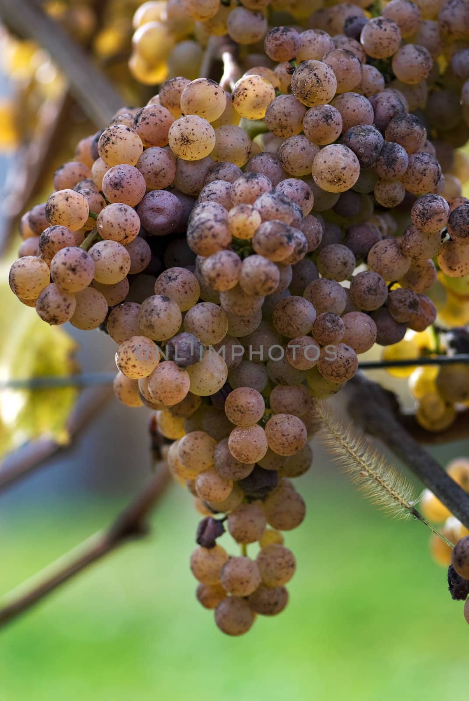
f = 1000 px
The actual distance between the grape stem at (229, 66) and the green stem at (431, 527) is close to 18.0 centimetres.
The width of the single grape at (191, 137) is 1.4 centimetres.
Looking at the grape stem at (229, 66) and the single grape at (191, 137), the camera sits closer to the single grape.
